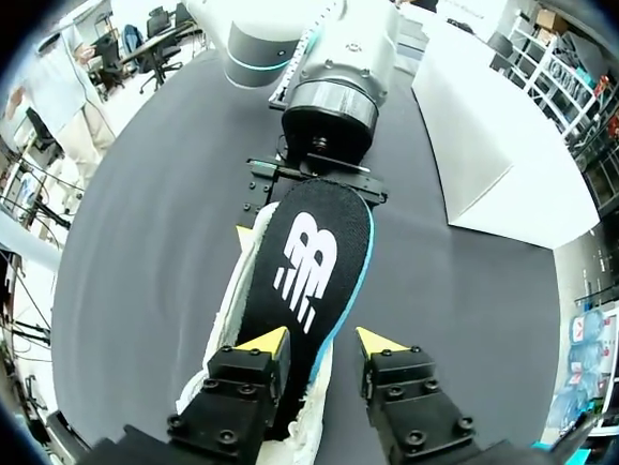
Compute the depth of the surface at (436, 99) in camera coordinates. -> 29.5 centimetres
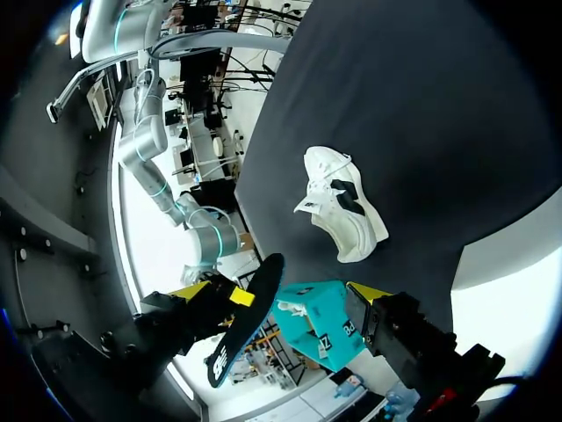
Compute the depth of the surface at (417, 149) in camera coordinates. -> 24.7 centimetres
